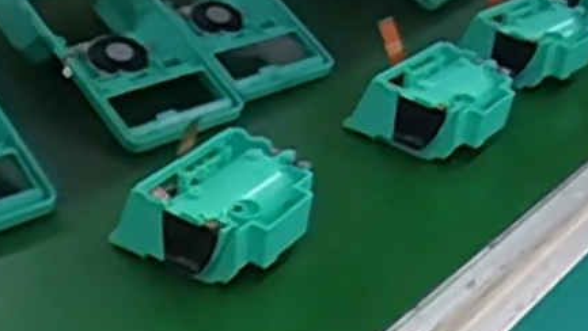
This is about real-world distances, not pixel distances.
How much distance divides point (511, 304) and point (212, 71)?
246 mm

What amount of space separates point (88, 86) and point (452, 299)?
24.2cm

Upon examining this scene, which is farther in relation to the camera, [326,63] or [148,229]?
[326,63]

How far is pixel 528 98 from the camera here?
2.057ft

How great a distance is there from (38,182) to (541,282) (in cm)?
25.1

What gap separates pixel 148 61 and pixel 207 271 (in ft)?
0.65

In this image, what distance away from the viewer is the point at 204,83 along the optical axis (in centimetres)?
59.8

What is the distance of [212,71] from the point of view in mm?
601

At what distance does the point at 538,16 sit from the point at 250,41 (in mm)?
199

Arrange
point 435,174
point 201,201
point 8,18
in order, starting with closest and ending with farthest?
point 201,201, point 435,174, point 8,18

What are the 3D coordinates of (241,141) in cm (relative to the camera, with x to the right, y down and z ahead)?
(-2.6, -1.2, 48.6)

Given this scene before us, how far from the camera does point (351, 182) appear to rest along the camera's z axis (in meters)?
0.53

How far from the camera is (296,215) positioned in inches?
17.70

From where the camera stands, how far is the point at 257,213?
0.44 metres

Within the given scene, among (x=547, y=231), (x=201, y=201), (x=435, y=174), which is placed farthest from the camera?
(x=435, y=174)

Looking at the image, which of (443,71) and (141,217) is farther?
(443,71)

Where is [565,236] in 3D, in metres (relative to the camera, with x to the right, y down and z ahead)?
(0.140, 0.037, 0.498)

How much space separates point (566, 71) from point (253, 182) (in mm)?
271

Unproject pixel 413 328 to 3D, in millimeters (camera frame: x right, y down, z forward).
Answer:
(53, 73, 432)

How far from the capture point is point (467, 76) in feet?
1.87

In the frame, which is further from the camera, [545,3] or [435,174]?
[545,3]

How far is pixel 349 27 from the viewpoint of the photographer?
2.577ft

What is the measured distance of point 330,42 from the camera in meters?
0.78
